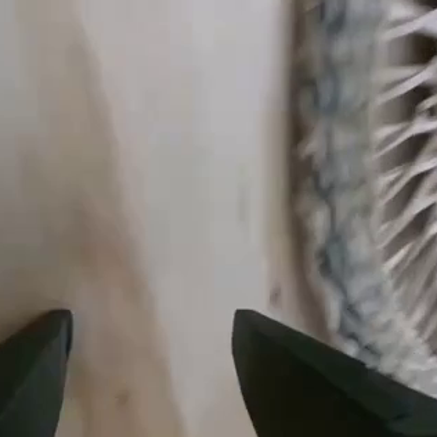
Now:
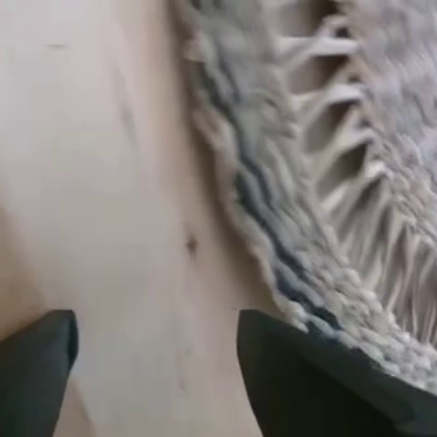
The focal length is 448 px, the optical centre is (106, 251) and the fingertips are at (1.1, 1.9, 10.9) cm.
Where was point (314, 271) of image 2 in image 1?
[370, 317]
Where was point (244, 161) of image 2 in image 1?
[331, 234]
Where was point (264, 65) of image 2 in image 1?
[364, 153]
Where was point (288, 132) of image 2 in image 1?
[371, 207]
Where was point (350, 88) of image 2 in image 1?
[431, 161]
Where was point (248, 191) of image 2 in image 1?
[329, 260]
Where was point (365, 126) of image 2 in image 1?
[434, 192]
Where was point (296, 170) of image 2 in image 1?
[372, 240]
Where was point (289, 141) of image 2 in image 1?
[371, 215]
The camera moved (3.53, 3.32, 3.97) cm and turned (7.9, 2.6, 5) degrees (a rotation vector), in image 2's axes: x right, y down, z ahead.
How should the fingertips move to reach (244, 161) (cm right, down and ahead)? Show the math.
Same point in image 1: (331, 234)
Lens distortion: small
Without the rotation = (331, 234) rotated by (-7.9, -2.6, -5) degrees = (307, 277)
Shift in y = 277 − 161 = 116 px
Pixels from centre = 277 − 251 = 26 px
Depth = (focal length × move down − pixels from centre × move ahead) / shift = (448 × 3.32 − 26 × 3.97) / 116 = (1487.36 − 103.22) / 116 = 1384.14 / 116 = 11.9 cm
Right of the camera = (x − centre x) × depth / focal length = (244 − 106) × 11.9 / 448 = 3.7 cm
Down from the camera = (y − centre y) × depth / focal length = (161 − 251) × 11.9 / 448 = -2.4 cm
From the fingertips = (right, down, depth) − fingertips = (3.7, -2.4, 11.9) − (1.1, 1.9, 10.9) = (2.6, -4.3, 1.0) cm
Is that point where the fingertips would close? no
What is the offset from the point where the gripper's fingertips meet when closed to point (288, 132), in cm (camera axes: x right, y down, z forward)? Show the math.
Same point in image 1: (371, 207)
Lens distortion: small
Without the rotation = (371, 207) rotated by (-7.9, -2.6, -5) degrees = (340, 248)
Shift in y = 248 − 132 = 116 px
Pixels from centre = 248 − 251 = -3 px
Depth = (focal length × move down − pixels from centre × move ahead) / shift = (448 × 3.32 − (-3) × 3.97) / 116 = (1487.36 − (-11.91)) / 116 = 1499.27 / 116 = 12.9 cm
Right of the camera = (x − centre x) × depth / focal length = (288 − 106) × 12.9 / 448 = 5.2 cm
Down from the camera = (y − centre y) × depth / focal length = (132 − 251) × 12.9 / 448 = -3.4 cm
From the fingertips = (right, down, depth) − fingertips = (5.2, -3.4, 12.9) − (1.1, 1.9, 10.9) = (4.1, -5.3, 2.0) cm
Is that point where the fingertips would close? no
